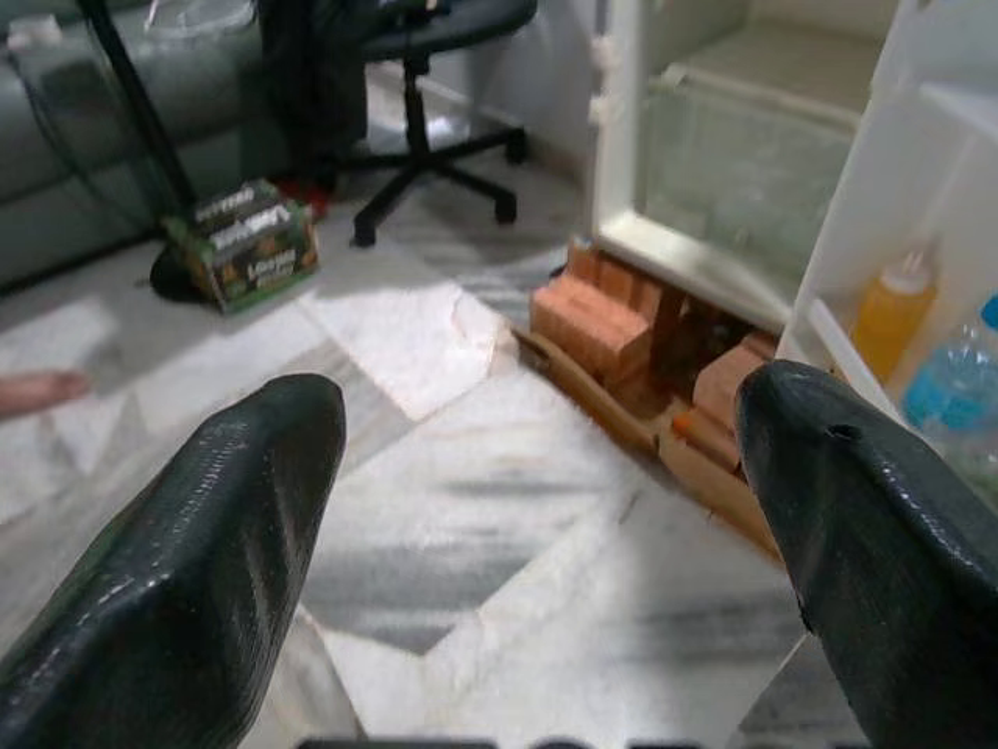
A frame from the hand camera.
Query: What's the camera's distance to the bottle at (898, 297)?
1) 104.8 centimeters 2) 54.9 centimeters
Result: 2) 54.9 centimeters
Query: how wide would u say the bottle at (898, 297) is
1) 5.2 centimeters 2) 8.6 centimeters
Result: 1) 5.2 centimeters
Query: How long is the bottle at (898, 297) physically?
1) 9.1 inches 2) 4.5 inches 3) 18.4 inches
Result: 2) 4.5 inches
